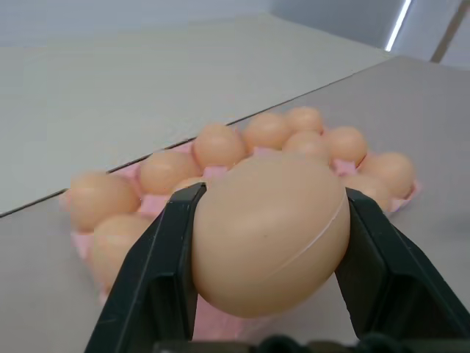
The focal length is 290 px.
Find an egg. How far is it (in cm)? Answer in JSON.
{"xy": [272, 228], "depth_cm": 6.7}
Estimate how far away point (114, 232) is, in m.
0.142
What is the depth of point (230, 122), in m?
0.319
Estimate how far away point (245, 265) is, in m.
0.066
